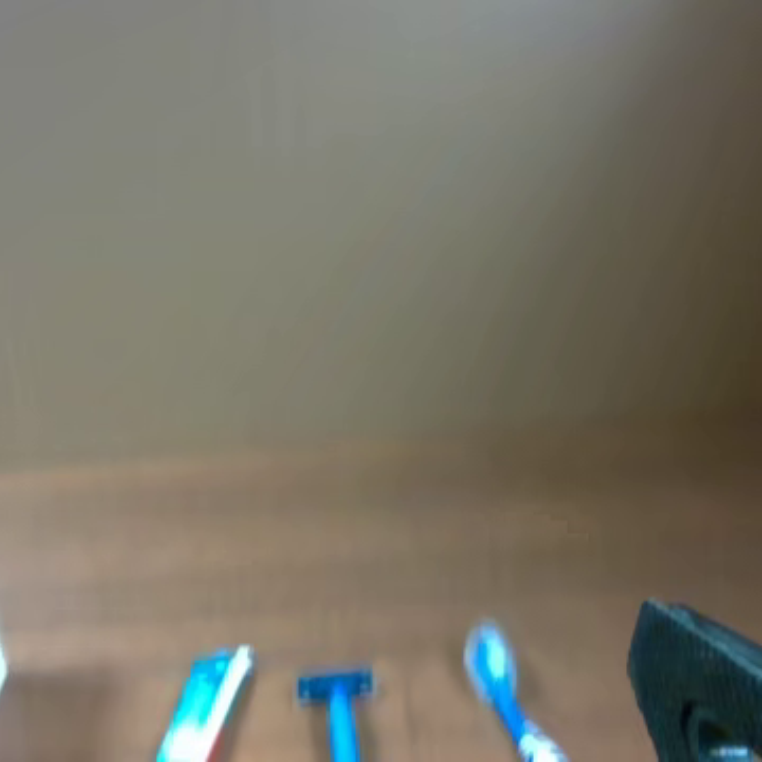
Q1. Were the photo reflected across its horizontal midline, where would the toothpaste tube end up, right or left?
A1. left

Q2. Would the toothpaste tube be in the half of this photo touching the neighbouring image if the neighbour went on the left?
A2. yes

